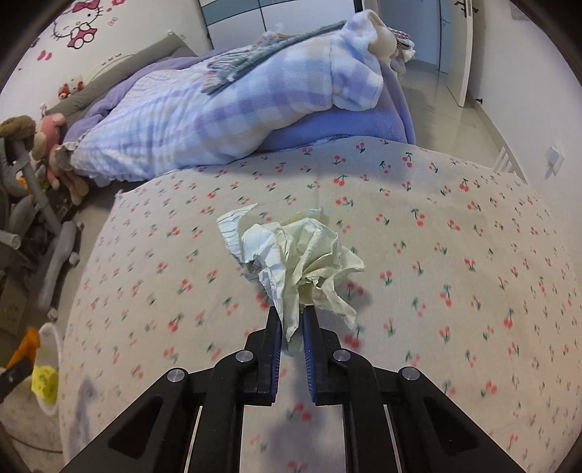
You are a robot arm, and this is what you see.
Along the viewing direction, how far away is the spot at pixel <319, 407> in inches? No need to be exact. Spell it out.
Five inches
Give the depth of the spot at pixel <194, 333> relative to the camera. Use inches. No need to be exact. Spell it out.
Seven inches
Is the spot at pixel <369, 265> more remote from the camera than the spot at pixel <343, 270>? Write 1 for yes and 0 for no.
1
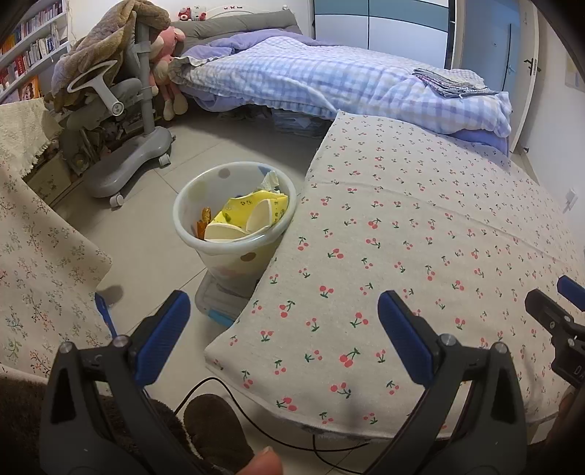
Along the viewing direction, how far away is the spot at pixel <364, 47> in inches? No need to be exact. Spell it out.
Sixty-nine inches
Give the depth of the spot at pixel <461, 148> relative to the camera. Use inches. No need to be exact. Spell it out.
Fifteen inches
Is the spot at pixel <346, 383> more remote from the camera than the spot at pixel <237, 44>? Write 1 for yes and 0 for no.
0
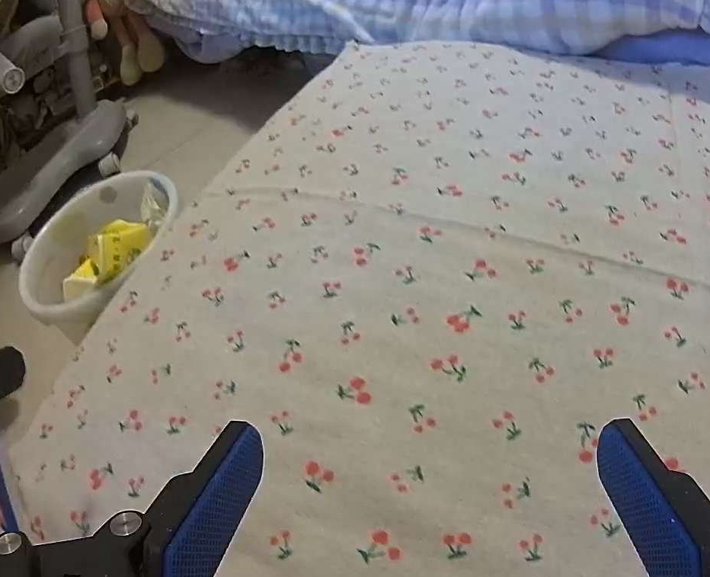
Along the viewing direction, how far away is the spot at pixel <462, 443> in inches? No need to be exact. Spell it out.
Eight inches
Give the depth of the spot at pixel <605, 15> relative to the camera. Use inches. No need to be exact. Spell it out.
Fourteen inches
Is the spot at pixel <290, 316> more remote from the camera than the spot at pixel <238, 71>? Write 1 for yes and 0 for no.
0
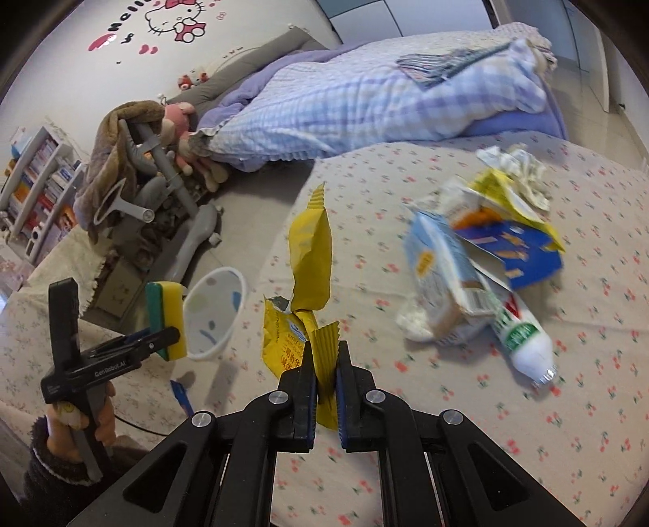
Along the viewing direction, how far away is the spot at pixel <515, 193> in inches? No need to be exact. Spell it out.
Seven inches
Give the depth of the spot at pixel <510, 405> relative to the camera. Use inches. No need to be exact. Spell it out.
Six inches
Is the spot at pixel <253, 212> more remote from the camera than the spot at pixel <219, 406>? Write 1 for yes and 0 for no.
1
